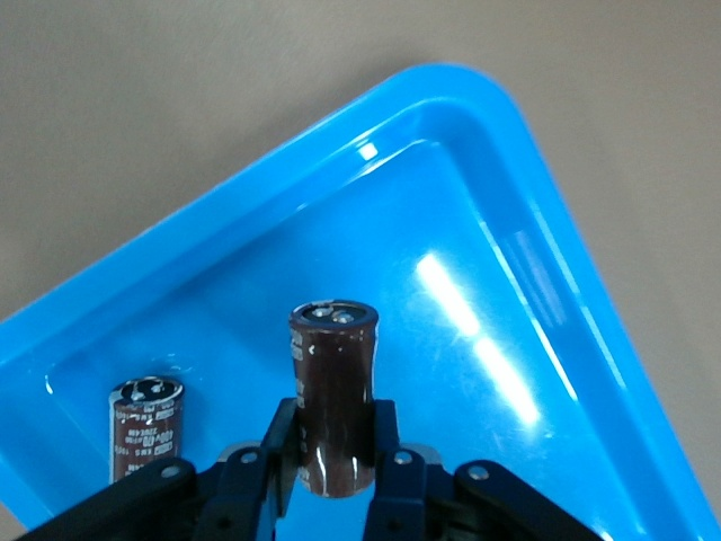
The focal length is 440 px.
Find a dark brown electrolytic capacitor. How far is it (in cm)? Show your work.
Location: (334, 383)
Edge pixels: (334, 300), (334, 498)
Span in the image = 498 - 300 = 198 px
Physical span: about 6.6 cm
Depth = focal length * physical span / span in the image = 440 * 6.6 / 198 = 14.7 cm
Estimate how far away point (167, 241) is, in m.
0.162
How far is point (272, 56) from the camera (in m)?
0.183
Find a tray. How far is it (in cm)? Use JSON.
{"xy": [473, 282], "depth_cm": 20.4}
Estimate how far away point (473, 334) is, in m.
0.209
